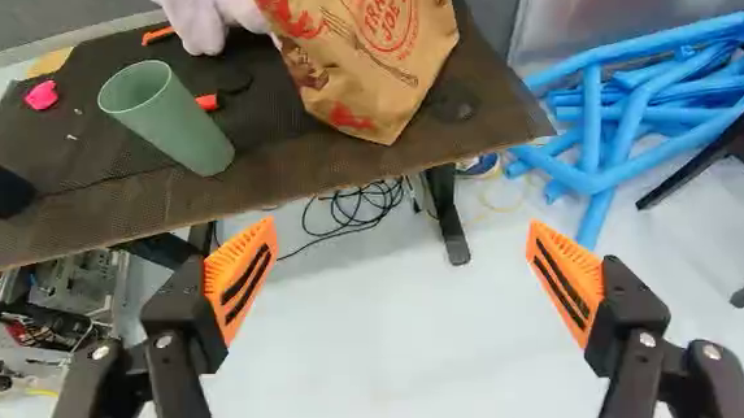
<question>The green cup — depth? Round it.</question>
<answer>About 45cm.</answer>
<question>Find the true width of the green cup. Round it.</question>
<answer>About 8cm across.</answer>
